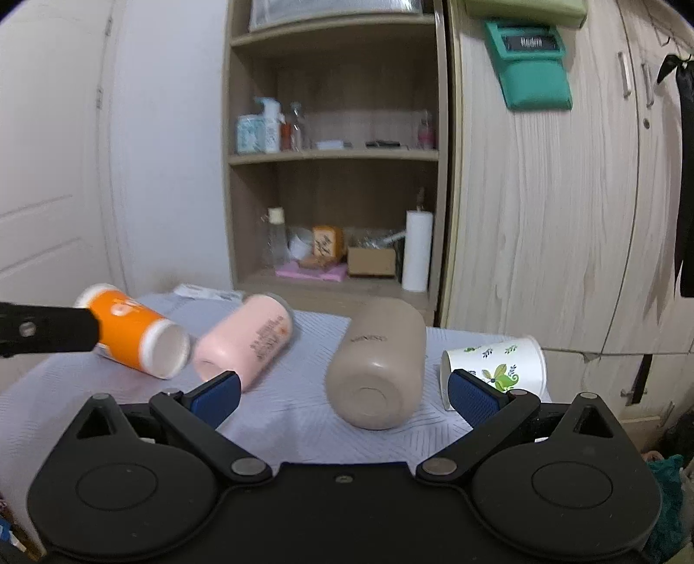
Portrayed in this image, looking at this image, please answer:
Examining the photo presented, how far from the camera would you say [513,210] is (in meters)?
0.500

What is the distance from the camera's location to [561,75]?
354 mm

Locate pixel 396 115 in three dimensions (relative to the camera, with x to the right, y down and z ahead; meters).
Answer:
(0.139, -0.504, 0.771)

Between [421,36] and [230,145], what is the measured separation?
501 mm

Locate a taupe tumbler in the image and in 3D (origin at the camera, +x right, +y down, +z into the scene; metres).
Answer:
(378, 365), at (0.022, 0.044, 0.214)

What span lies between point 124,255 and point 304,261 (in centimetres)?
103.2

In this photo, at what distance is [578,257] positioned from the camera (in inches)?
19.43

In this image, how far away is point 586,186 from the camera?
44.0 centimetres

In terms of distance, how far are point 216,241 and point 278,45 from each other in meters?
0.758

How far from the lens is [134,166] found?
108.1 cm

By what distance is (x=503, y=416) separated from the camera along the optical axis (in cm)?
7.3

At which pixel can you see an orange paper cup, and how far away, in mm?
[135, 336], 262 mm

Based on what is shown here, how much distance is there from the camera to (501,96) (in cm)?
42.6

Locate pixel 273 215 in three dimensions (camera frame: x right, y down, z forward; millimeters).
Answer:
(-191, -223, 819)

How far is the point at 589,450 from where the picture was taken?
51 millimetres

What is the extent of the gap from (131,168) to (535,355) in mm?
1513

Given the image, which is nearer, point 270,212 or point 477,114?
point 477,114

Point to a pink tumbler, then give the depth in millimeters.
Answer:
[243, 343], 266 millimeters

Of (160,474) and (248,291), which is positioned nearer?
(160,474)

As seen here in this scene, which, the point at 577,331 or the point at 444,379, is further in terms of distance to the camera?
the point at 577,331
